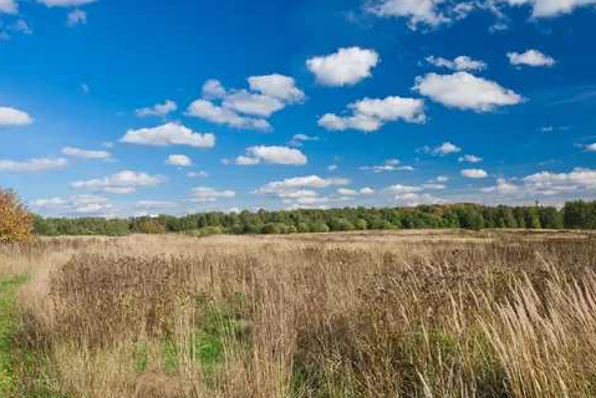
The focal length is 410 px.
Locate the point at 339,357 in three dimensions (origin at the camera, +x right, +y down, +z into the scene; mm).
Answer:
(505, 1931, 4923)

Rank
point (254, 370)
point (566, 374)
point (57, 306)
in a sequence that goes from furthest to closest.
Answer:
point (57, 306), point (254, 370), point (566, 374)

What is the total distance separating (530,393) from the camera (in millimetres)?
2969

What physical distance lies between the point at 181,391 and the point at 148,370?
3.34 ft

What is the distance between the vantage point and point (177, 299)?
8.41 meters

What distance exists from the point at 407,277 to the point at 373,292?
693 millimetres

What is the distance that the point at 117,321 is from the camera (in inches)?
272

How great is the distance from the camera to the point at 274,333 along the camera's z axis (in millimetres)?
4314

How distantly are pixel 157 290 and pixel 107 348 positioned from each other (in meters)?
2.64

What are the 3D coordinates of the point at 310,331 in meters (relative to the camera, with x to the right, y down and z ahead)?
(0.20, 2.00, 6.14)

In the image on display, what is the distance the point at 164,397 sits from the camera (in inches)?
187

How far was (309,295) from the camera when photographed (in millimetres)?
7134

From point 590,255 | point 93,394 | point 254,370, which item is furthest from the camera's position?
point 590,255

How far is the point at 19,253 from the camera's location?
19557 millimetres

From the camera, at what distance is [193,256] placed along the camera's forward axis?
15.9 m

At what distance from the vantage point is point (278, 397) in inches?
141

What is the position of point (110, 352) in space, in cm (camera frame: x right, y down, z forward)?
(-243, 200, 544)

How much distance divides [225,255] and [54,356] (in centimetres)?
1150

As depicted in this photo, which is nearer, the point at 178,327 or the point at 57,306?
the point at 178,327

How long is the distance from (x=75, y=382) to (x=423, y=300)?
171 inches

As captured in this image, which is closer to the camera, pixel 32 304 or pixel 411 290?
pixel 411 290

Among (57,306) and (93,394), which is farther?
(57,306)

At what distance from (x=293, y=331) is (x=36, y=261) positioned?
17.4 metres
